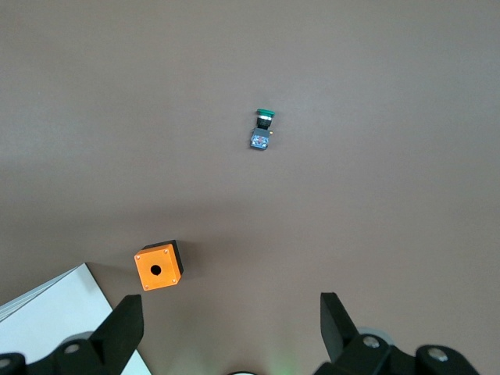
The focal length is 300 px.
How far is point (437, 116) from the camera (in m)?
0.64
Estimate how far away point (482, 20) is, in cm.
61.0
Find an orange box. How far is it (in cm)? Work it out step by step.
Pixel: (158, 263)
Edges: (138, 271), (180, 260)
Size in the image = √((180 - 138)² + (271 - 260)²) = 43 px
Real size ≈ 8.5 cm
Distance = focal length × real size / size in the image = 300 × 8.5 / 43 = 59.3 cm
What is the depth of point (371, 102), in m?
0.63
